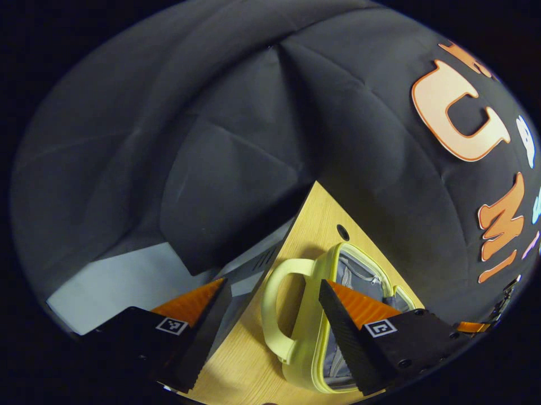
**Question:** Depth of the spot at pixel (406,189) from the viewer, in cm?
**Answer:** Around 42.3 centimeters

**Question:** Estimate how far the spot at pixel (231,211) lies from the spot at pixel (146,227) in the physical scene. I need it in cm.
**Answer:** Around 38.8 centimeters

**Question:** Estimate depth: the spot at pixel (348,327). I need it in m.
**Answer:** Around 0.068 meters

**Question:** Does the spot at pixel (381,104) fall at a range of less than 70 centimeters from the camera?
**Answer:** Yep

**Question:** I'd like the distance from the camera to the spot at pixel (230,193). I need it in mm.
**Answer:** Around 586 millimeters

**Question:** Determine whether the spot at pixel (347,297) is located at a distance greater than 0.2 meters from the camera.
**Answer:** Nope

